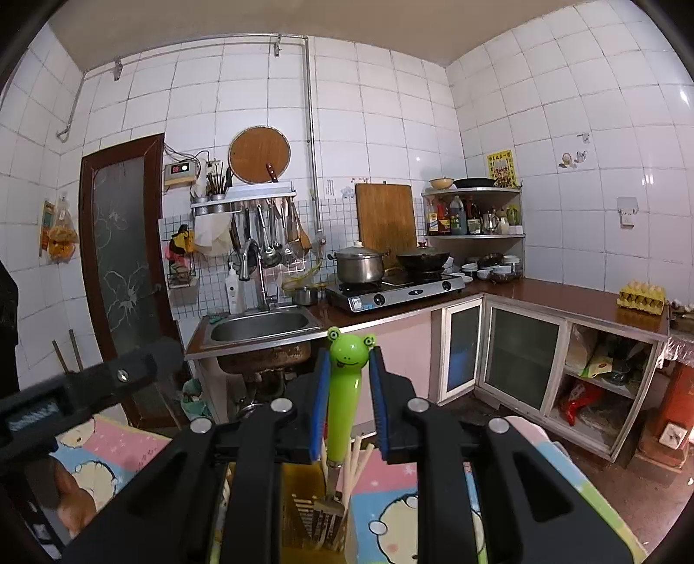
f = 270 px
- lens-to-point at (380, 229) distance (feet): 6
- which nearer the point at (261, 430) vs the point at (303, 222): point at (261, 430)
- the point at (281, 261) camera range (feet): 5
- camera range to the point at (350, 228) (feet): 5
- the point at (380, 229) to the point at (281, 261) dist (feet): 2
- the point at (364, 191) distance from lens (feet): 5
